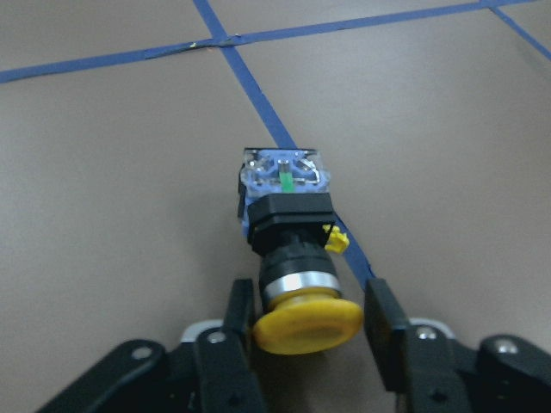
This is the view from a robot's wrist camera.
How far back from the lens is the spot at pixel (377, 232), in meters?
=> Close to 0.199 m.
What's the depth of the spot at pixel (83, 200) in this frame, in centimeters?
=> I'd say 18.5 cm.
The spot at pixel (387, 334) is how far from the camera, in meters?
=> I'd estimate 0.124 m.
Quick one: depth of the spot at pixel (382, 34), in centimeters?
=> That's 30.2 cm.
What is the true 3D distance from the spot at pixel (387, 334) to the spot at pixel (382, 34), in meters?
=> 0.249 m
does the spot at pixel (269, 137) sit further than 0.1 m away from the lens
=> Yes.
